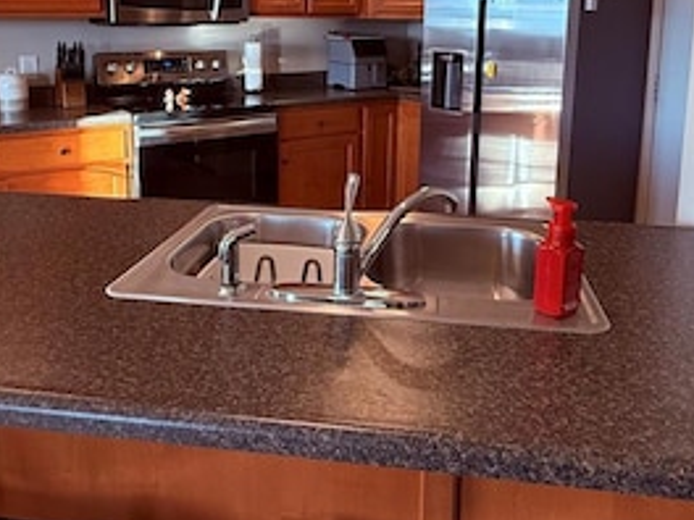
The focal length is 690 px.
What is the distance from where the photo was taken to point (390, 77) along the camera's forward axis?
429 cm

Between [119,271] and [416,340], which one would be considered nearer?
[416,340]

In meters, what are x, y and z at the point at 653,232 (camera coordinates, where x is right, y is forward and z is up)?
(0.65, 1.49, 0.07)

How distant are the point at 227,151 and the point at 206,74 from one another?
66 cm

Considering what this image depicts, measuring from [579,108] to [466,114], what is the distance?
1.87 ft

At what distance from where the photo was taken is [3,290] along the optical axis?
3.81 feet

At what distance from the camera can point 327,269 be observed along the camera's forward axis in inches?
59.0

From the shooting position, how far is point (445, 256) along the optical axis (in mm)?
1562

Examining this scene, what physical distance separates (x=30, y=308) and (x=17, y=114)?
239cm

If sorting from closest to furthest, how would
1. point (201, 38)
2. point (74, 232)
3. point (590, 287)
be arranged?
point (590, 287)
point (74, 232)
point (201, 38)

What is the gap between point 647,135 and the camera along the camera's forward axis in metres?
3.55

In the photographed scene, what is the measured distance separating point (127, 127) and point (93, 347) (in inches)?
94.7

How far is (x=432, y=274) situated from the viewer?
158 centimetres

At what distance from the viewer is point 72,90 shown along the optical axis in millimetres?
3358

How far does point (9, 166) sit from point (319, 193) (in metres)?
1.63

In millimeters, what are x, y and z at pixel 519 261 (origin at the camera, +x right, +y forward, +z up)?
(364, 1495, 11)

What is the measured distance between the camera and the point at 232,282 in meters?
1.16

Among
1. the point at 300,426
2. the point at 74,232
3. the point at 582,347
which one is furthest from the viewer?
the point at 74,232

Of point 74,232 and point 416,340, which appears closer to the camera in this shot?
point 416,340

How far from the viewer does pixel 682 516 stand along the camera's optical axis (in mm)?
1026

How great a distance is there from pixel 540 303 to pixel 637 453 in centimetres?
34

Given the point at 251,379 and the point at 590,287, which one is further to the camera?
the point at 590,287

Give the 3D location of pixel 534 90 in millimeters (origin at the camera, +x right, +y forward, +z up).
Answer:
(843, 3007, 772)
